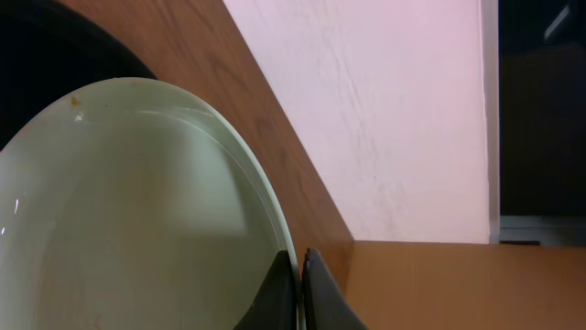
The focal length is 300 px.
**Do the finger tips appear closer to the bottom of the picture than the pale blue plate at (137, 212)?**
yes

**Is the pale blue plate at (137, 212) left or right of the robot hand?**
left

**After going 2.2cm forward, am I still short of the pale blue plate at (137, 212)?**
yes

